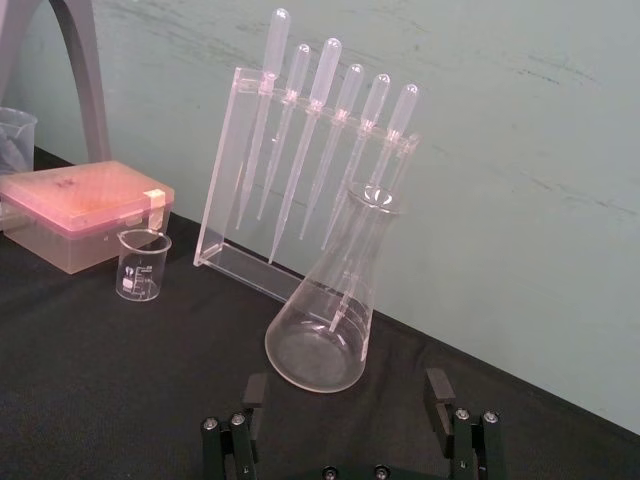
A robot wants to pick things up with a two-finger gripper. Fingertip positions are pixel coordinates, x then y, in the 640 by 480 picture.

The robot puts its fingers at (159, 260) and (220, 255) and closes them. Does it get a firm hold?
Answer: No

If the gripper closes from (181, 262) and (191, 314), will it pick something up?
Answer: No

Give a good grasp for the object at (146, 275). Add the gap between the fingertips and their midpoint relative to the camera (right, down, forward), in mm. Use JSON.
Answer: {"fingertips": [[99, 266], [179, 274]], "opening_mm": 62, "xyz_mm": [-153, 20, 327]}

